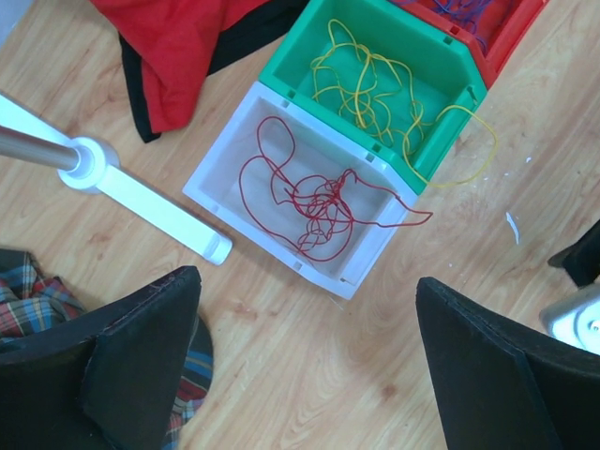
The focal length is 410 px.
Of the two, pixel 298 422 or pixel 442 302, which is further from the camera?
pixel 298 422

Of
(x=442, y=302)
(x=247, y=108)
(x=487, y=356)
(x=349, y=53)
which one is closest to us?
(x=487, y=356)

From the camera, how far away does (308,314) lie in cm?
42.1

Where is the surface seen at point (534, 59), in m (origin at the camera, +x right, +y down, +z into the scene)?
(0.243, -0.171, 0.412)

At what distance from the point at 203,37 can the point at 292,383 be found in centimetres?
37.0

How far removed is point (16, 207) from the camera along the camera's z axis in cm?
46.6

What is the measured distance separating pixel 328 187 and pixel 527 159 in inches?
8.04

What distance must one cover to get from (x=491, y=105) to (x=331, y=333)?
28.8 centimetres

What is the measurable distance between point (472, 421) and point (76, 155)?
1.415 feet

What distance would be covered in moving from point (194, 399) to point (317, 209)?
234 millimetres

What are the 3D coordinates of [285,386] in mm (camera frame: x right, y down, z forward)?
(-15, 168, 418)

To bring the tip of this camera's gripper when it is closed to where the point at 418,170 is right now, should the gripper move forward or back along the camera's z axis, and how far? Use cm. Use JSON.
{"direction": "forward", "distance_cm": 22.5}

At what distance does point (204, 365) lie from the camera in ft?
1.368

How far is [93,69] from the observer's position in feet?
1.532

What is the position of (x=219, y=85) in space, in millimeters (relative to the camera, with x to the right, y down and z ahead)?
(-88, -153, 448)

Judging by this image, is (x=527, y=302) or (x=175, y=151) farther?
(x=175, y=151)

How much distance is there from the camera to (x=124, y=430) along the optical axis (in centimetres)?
9.2

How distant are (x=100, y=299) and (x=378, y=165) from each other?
1.088 ft

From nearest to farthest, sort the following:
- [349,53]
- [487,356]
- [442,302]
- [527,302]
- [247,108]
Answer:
[487,356]
[442,302]
[247,108]
[527,302]
[349,53]

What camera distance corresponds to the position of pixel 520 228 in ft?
1.319

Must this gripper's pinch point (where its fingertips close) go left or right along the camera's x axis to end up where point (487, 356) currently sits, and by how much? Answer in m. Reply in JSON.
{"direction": "right", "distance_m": 0.039}

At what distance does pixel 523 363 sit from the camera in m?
0.073

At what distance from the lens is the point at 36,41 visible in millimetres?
477

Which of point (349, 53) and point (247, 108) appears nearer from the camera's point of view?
point (247, 108)

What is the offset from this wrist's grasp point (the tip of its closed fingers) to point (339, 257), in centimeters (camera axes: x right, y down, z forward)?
(3.8, 1.3, 26.4)

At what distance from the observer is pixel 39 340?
79 millimetres

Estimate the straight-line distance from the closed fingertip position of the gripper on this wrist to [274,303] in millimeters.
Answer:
285
